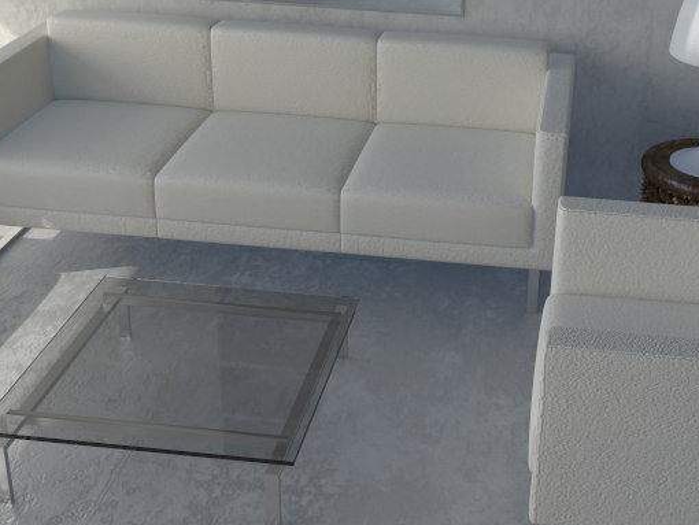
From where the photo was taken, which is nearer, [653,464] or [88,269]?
[653,464]

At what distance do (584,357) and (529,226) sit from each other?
48.2 inches

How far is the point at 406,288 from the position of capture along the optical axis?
151 inches

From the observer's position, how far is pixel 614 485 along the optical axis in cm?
247

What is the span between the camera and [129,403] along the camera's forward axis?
293cm

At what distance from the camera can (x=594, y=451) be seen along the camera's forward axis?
244cm

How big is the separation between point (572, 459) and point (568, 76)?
1.75 meters

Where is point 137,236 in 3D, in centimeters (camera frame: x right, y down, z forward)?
(-71, -9, 418)

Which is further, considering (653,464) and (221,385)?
(221,385)

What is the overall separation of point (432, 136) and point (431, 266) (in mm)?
427

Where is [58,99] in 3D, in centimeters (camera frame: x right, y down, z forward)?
(-101, -57, 434)

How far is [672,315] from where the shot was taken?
9.44ft

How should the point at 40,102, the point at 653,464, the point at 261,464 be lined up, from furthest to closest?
the point at 40,102
the point at 261,464
the point at 653,464

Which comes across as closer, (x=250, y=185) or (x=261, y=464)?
(x=261, y=464)

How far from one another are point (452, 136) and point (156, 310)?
3.92 feet

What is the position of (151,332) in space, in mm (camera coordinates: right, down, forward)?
(-509, 180, 3225)

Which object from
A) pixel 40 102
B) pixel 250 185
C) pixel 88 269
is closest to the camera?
pixel 250 185

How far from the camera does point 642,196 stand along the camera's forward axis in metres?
3.90

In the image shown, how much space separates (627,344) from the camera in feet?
7.71

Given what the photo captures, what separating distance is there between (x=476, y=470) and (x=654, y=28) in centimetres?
182

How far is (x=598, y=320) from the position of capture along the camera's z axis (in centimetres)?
286

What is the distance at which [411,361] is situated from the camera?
3.44 metres

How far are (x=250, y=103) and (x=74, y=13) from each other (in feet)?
2.22
